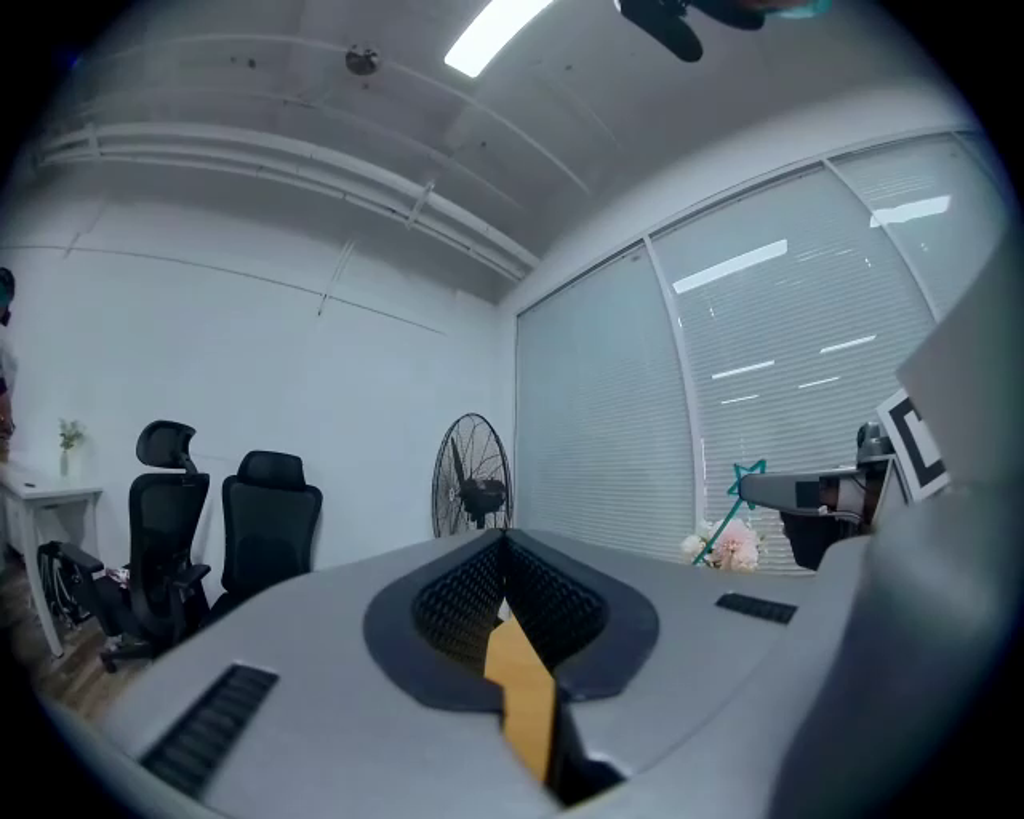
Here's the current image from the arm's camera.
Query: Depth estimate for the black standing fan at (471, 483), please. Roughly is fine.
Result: 113 centimeters
